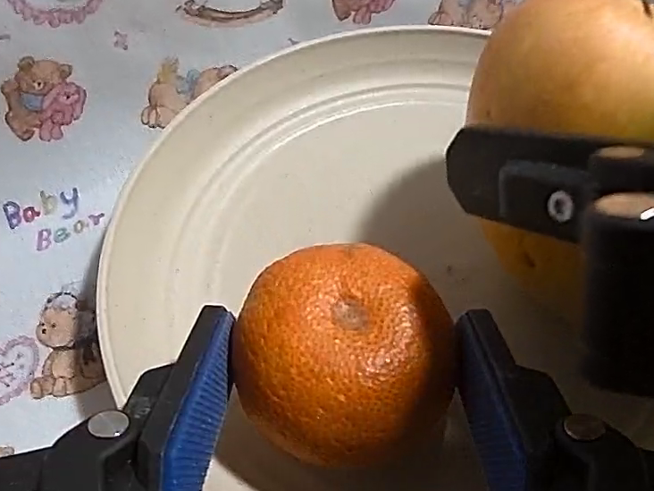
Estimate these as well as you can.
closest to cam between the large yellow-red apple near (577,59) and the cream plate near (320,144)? The large yellow-red apple.
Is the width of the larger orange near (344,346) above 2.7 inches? No.
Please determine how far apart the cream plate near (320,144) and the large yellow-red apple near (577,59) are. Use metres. 0.109 metres.
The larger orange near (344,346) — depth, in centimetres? 10.0 centimetres.
